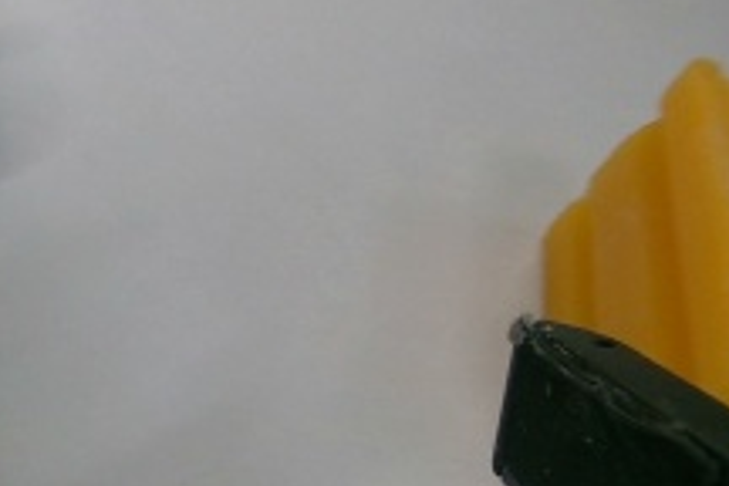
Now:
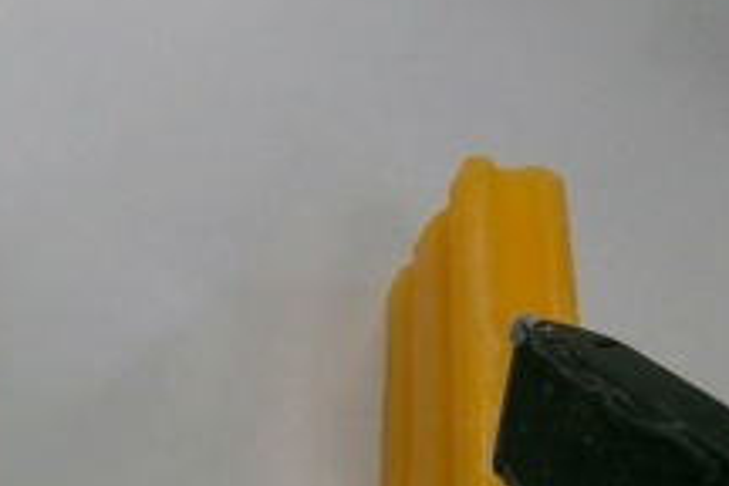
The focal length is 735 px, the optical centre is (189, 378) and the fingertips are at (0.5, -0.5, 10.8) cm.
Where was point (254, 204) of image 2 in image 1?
[411, 132]
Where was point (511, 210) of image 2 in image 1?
out of view
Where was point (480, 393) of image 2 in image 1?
out of view
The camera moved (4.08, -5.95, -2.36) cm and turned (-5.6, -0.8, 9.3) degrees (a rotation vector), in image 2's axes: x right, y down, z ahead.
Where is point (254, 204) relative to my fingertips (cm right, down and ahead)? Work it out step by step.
Match in image 1: (411, 132)
Lens distortion: small
Without the rotation = (411, 132) rotated by (5.6, 0.8, -9.3) degrees = (381, 13)
Shift in y = 13 − 204 = -191 px
Pixels from centre = 13 − 378 = -365 px
Depth = (focal length × move down − pixels from centre × move ahead) / shift = (735 × (-5.95) − (-365) × (-2.36)) / (-191) = (-4373.25 − 861.4) / (-191) = -5234.65 / (-191) = 27.4 cm
Right of the camera = (x − centre x) × depth / focal length = (254 − 189) × 27.4 / 735 = 2.4 cm
Down from the camera = (y − centre y) × depth / focal length = (204 − 378) × 27.4 / 735 = -6.5 cm
Offset = (right, down, depth) − fingertips = (2.4, -6.5, 27.4) − (0.5, -0.5, 10.8) = (1.9, -6.0, 16.6) cm
Between the fingers? no
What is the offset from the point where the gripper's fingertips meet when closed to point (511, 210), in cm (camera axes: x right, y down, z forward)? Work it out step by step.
Match in image 1: out of view, so can't triangulate
Depth ≈ 19.4 cm
Right of the camera = (x − centre x) × depth / focal length = (511 − 189) × 19.4 / 735 = 8.5 cm
Down from the camera = (y − centre y) × depth / focal length = (210 − 378) × 19.4 / 735 = -4.4 cm
Offset = (right, down, depth) − fingertips = (8.5, -4.4, 19.4) − (0.5, -0.5, 10.8) = (8.0, -3.9, 8.6) cm
Between the fingers? no
